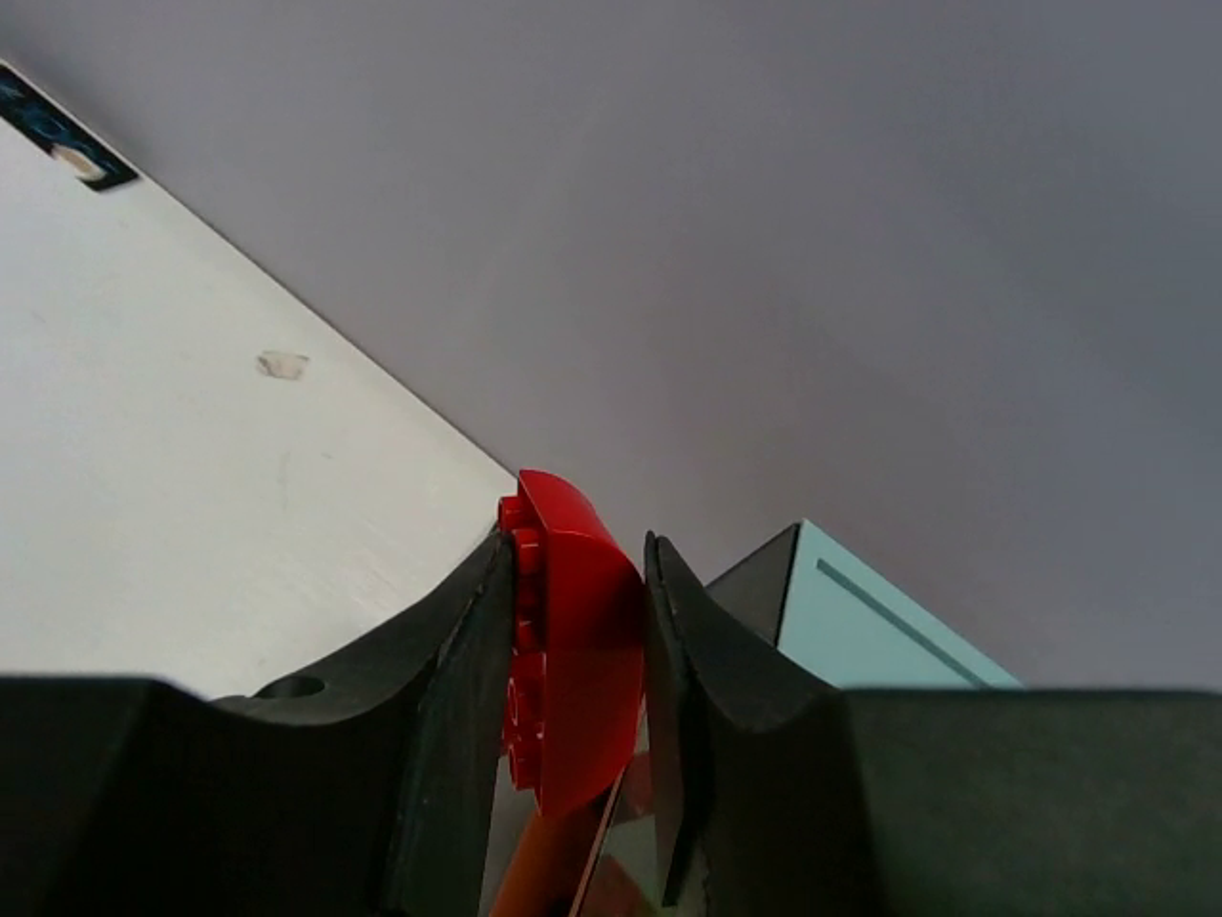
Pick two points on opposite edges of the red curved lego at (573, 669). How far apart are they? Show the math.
Real size ~ 6.6 cm
Opposite edges: (569, 485), (577, 807)
Size in pixels = sqrt((577 - 569)**2 + (807 - 485)**2) = 322 px
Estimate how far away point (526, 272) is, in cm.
42.5
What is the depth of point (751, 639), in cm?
9.5
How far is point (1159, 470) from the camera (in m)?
0.357
